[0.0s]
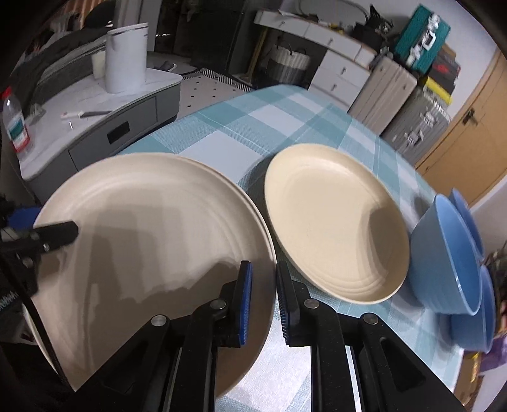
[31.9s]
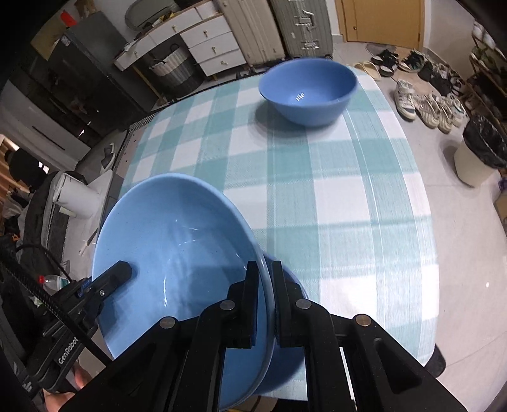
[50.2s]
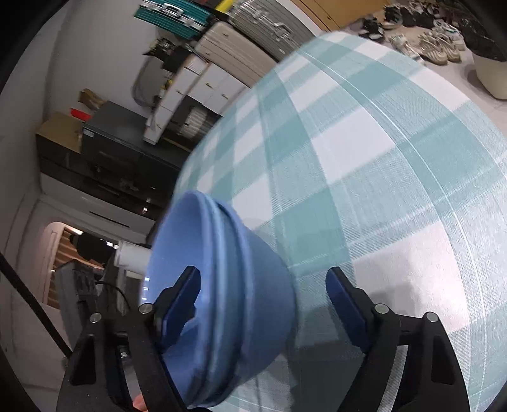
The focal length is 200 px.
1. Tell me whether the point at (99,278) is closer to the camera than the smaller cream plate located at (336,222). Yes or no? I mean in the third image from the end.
Yes
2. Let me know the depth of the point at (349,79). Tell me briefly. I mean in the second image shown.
The depth is 24.5 centimetres.
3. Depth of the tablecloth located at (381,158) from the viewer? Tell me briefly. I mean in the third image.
I'd say 14.3 centimetres.
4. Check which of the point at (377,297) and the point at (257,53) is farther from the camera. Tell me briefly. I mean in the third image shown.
The point at (257,53), it's more distant.
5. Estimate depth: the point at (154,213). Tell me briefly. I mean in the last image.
Depth: 260.3 centimetres.
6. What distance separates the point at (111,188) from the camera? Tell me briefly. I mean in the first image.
Estimated at 13.3 centimetres.
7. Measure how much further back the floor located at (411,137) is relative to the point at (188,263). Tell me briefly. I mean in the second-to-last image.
52.4 centimetres more distance.
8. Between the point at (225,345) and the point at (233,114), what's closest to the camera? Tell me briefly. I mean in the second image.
That's the point at (225,345).
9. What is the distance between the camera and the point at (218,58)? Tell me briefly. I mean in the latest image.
About 99.4 centimetres.
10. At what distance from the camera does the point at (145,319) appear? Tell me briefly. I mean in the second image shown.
Maybe 14.7 centimetres.
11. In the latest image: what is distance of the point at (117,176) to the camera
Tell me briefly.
I'd say 182.9 centimetres.
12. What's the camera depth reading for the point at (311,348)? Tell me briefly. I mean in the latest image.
I'd say 13.3 centimetres.
